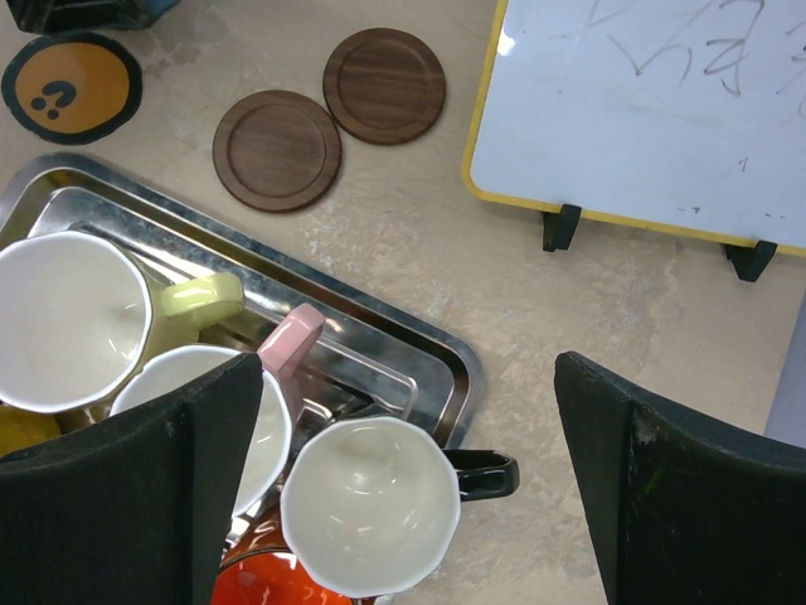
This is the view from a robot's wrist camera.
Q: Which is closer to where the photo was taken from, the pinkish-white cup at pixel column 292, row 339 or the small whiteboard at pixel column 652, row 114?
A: The pinkish-white cup
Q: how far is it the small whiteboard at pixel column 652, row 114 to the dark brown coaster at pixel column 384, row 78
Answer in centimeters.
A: About 18.7 centimeters
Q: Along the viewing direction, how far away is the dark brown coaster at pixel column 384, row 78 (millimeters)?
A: About 364 millimeters
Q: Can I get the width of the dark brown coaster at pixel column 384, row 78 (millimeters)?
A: About 89 millimeters
